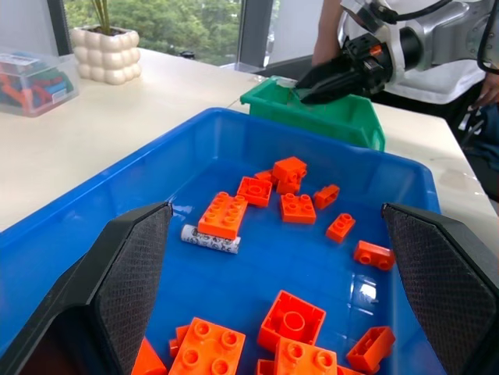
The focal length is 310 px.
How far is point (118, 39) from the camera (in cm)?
51.6
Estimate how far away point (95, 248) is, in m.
0.068
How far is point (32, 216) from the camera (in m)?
0.169
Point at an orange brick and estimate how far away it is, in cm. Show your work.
Location: (221, 220)
Edge pixels: (207, 210), (241, 221)
Apparent span = sqrt((241 - 207)**2 + (221 - 210)**2) = 36 px
True span ~ 2.9 cm
Depth = focal length * true span / apparent span = 310 * 2.9 / 36 = 25.0 cm
